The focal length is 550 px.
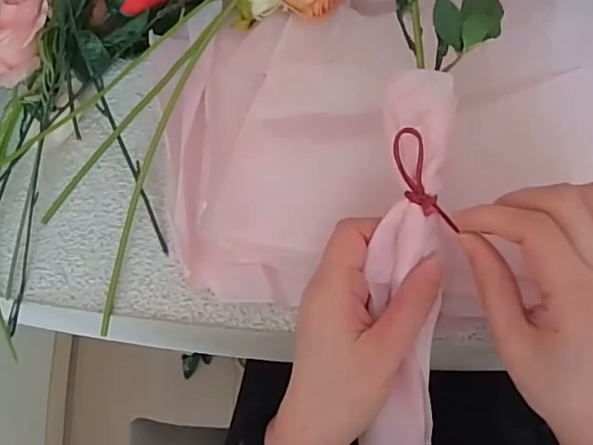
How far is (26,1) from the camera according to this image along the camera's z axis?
37.6 cm

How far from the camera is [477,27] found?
285 mm

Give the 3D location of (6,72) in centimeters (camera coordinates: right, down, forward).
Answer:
(-23.1, -11.2, 38.1)

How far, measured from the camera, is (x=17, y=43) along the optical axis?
1.226 feet

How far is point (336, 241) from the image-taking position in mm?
291

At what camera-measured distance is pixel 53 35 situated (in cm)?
38.3

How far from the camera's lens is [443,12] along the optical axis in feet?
0.917

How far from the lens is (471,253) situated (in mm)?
262

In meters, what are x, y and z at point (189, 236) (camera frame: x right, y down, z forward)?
(-0.067, 0.009, 0.345)

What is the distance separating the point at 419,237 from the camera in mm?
284

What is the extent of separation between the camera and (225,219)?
0.338 meters
